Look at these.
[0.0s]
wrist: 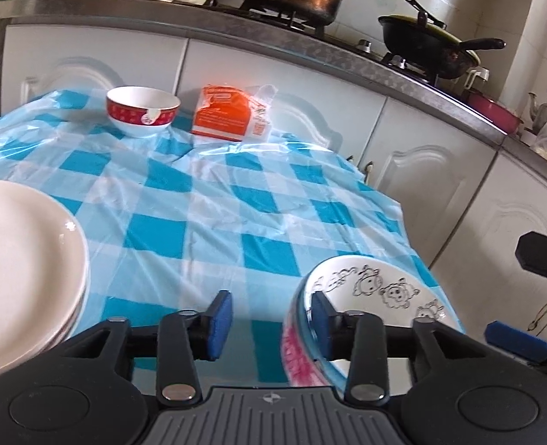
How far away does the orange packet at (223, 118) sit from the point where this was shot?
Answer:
44.2cm
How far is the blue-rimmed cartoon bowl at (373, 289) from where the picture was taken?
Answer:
19.0cm
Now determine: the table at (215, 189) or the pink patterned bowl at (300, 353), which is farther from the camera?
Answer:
The table
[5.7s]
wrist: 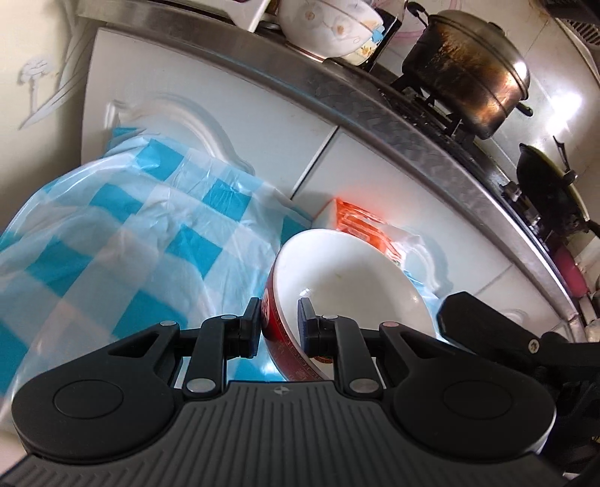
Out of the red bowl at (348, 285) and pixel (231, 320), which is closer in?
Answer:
Pixel (231, 320)
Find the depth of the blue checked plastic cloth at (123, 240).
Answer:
20.6cm
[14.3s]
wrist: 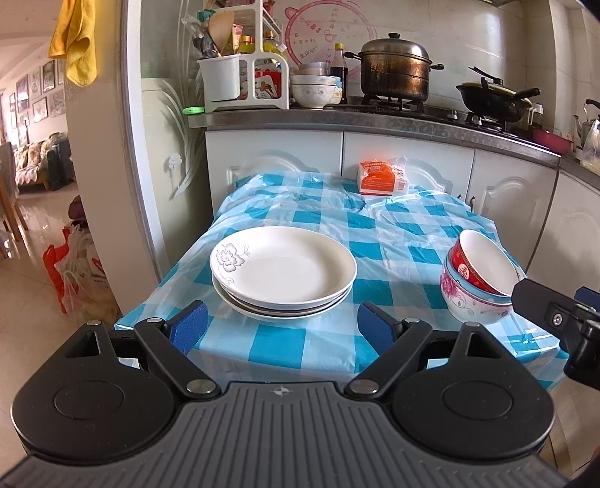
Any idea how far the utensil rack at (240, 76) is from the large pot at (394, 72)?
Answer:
44.3cm
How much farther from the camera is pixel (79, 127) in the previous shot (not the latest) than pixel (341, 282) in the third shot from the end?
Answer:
23.6cm
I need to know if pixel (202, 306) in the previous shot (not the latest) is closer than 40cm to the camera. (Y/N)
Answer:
Y
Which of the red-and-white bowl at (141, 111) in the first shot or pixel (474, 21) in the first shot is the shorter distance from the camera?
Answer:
The red-and-white bowl at (141, 111) in the first shot
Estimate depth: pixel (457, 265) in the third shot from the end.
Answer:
75.8cm
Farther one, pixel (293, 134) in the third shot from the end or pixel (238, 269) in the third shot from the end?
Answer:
Pixel (293, 134) in the third shot from the end
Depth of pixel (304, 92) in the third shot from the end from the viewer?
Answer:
52.3cm
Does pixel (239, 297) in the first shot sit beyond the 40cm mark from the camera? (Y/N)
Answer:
N
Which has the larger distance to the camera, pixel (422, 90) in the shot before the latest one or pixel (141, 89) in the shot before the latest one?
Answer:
Pixel (422, 90) in the shot before the latest one
